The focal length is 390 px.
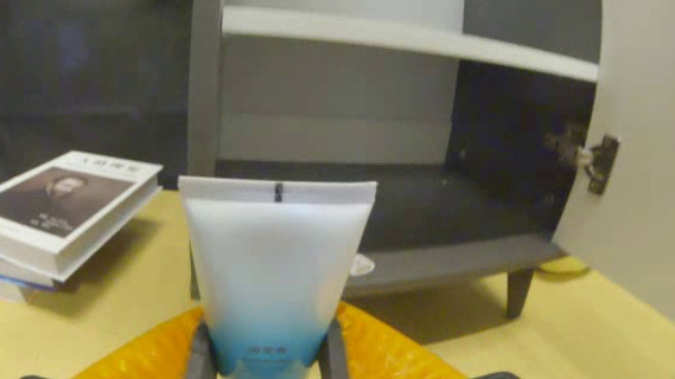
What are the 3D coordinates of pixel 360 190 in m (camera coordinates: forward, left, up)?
(0.089, -0.005, 0.000)

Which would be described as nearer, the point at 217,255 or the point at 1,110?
the point at 217,255

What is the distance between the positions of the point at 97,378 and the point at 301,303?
0.196ft

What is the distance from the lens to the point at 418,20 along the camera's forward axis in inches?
12.07

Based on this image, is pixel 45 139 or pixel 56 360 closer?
pixel 56 360

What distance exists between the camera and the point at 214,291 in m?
0.09

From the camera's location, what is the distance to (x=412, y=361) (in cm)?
9.3

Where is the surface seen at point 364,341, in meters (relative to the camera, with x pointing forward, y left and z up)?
(0.105, -0.010, -0.052)

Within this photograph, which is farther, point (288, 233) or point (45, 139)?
point (45, 139)

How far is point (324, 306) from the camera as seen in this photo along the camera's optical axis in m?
0.10

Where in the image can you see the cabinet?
(413, 52)

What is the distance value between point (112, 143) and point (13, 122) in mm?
140

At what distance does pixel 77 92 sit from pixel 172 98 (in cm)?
11.0

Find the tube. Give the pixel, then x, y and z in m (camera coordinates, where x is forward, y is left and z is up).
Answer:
(271,289), at (0.090, 0.015, -0.028)

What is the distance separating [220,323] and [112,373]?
35 mm

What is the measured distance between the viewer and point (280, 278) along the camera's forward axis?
0.292 ft

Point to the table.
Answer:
(10, 348)

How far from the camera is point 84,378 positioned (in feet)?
0.24

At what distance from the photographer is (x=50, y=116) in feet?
1.07

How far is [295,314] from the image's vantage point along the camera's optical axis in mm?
95
